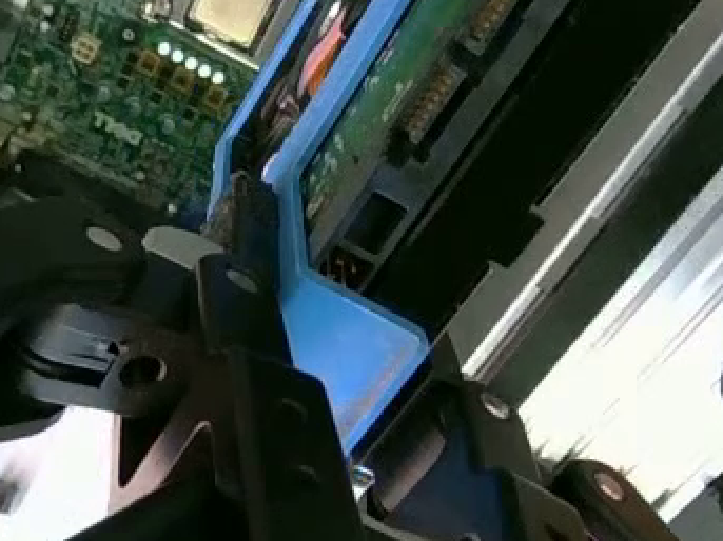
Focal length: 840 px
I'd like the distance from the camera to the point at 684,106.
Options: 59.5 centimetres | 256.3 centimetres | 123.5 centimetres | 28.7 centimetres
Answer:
28.7 centimetres
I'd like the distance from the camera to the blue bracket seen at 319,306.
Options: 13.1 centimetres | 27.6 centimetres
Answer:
13.1 centimetres
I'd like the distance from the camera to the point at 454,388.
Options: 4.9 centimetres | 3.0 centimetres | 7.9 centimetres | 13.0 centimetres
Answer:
13.0 centimetres
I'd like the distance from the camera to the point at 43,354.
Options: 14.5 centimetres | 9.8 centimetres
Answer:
9.8 centimetres
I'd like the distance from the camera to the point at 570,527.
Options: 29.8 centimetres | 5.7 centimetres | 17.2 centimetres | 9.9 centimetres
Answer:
9.9 centimetres
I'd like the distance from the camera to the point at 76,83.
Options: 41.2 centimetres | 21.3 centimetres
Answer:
41.2 centimetres
